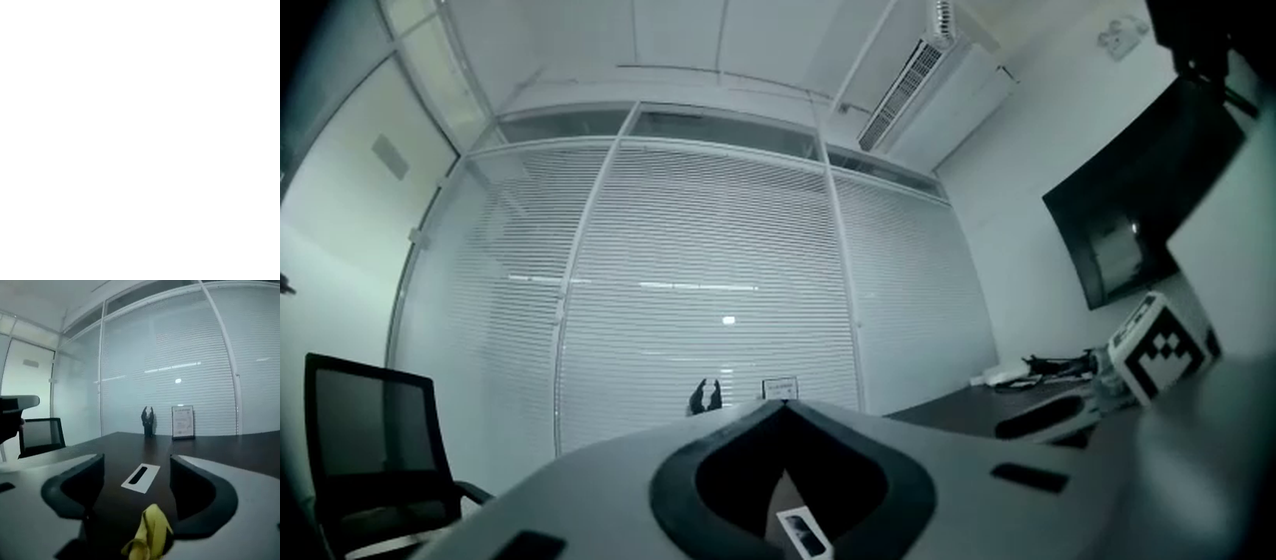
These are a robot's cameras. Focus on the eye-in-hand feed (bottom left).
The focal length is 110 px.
<question>please estimate depth for the point at (74, 376)
A: 4.6 feet
B: 9.6 feet</question>
<answer>A</answer>
<question>Can you estimate how far the point at (29, 382) is from the point at (74, 376)?
A: 3.1 feet
B: 4.9 feet</question>
<answer>A</answer>
<question>What's the camera depth reading for the point at (29, 382)?
A: 8.2 feet
B: 4.4 feet</question>
<answer>B</answer>
<question>What depth does the camera see the point at (164, 414) at?
A: 2.1 feet
B: 3.0 feet</question>
<answer>B</answer>
<question>Taking depth into account, what's the distance between the point at (164, 414) and the point at (72, 332)?
A: 14.2 feet
B: 8.0 feet</question>
<answer>B</answer>
